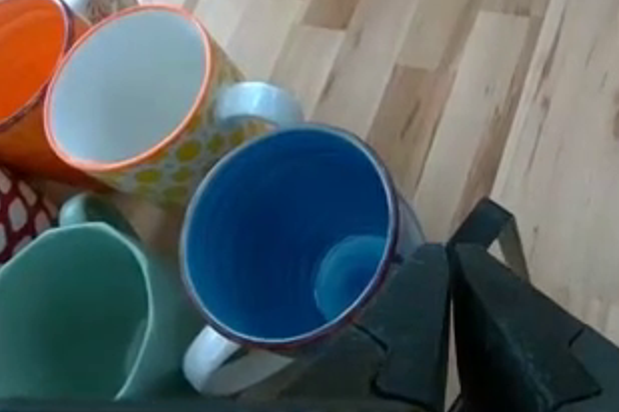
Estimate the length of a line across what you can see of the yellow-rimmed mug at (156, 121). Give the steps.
Actual size ≈ 7.6 cm
Endpoints: (106, 183), (218, 45)
Size in the image = √((218 - 106)² + (183 - 45)²) = 178 px
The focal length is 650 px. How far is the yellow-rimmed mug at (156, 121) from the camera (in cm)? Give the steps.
Depth = focal length × actual size / size in the image = 650 × 7.6 / 178 = 27.8 cm
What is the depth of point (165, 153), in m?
0.269
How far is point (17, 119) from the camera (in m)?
0.301
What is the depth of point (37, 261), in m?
0.278
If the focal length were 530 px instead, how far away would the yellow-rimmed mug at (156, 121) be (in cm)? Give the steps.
Depth = focal length × actual size / size in the image = 530 × 7.6 / 178 = 22.6 cm
